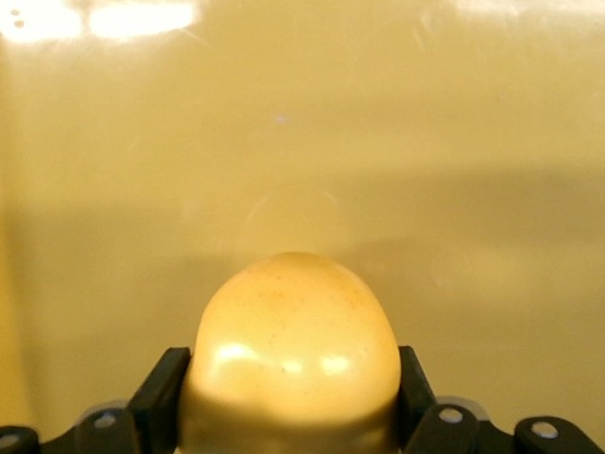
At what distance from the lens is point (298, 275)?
0.14m

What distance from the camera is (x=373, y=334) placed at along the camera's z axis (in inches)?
5.32

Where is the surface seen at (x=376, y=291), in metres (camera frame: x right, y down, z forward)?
(0.030, 0.026, 0.201)

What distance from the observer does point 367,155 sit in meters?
0.19

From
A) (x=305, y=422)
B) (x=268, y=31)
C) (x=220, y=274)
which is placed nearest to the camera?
(x=305, y=422)

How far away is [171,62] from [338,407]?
0.431ft

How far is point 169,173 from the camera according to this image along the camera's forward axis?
0.619ft

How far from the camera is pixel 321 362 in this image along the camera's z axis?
0.13m

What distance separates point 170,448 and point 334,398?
0.05 metres

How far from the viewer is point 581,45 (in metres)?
0.18

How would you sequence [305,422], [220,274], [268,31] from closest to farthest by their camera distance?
[305,422]
[268,31]
[220,274]

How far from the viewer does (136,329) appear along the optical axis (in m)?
0.20

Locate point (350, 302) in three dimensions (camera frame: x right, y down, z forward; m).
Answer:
(0.014, 0.021, 0.138)

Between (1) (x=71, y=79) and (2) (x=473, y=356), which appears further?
(2) (x=473, y=356)

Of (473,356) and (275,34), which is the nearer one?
(275,34)

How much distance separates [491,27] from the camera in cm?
17.6

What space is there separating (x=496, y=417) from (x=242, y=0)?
0.20 m

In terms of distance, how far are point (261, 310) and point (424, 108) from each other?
0.10m

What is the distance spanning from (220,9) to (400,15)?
66 mm

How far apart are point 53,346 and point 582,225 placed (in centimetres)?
22.2

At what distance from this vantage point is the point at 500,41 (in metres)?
0.18

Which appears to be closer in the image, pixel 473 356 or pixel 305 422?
pixel 305 422

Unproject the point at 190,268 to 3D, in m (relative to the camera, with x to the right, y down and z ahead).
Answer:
(-0.044, 0.016, 0.197)
